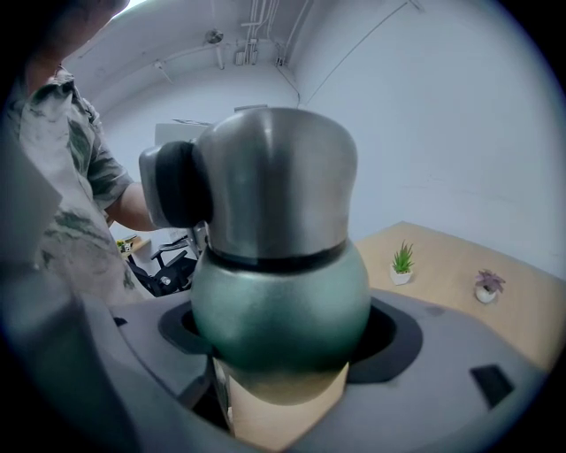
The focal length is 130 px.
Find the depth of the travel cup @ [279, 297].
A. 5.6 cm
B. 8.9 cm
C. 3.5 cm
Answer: A
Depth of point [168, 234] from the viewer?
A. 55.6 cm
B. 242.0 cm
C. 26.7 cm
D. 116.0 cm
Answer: D
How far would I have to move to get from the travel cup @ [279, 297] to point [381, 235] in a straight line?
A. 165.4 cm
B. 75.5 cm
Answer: B
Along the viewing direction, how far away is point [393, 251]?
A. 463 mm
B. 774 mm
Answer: A
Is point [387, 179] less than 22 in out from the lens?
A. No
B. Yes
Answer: A
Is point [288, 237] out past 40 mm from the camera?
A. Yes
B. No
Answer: A
